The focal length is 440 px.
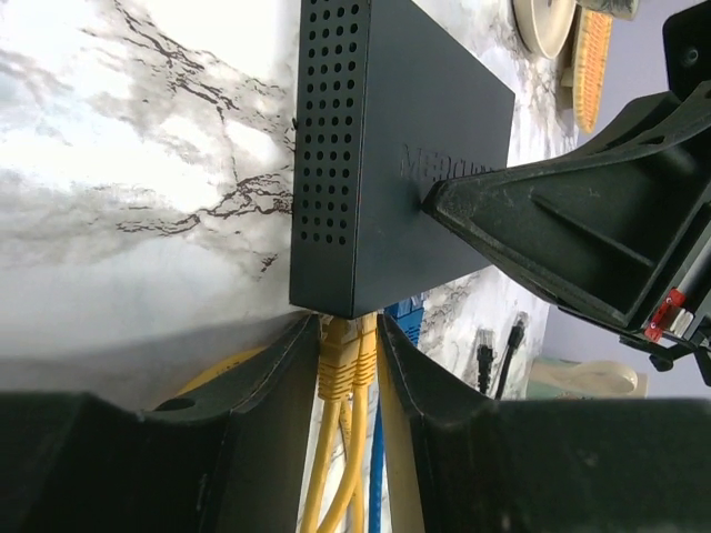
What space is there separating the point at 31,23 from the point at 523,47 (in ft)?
1.132

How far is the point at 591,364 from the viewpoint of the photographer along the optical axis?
0.561 m

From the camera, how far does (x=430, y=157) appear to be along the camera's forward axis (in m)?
0.162

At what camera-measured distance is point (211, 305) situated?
12.0 cm

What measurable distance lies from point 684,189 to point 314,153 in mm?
132

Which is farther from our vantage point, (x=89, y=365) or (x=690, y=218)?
(x=690, y=218)

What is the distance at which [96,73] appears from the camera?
0.281 feet

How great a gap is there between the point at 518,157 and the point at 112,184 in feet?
1.139

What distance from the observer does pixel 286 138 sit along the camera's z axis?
133mm

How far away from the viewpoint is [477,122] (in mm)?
198

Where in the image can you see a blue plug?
(408, 322)

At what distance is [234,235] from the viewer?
0.123m

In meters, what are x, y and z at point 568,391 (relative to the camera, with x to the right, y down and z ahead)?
(0.281, 0.160, 0.579)

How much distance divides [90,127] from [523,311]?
0.481m

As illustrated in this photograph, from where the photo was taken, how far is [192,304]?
0.114 m

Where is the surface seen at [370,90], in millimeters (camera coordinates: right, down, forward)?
(3, -52, 124)

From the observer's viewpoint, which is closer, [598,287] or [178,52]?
[178,52]

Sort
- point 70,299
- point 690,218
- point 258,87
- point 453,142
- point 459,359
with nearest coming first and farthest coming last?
point 70,299
point 258,87
point 690,218
point 453,142
point 459,359
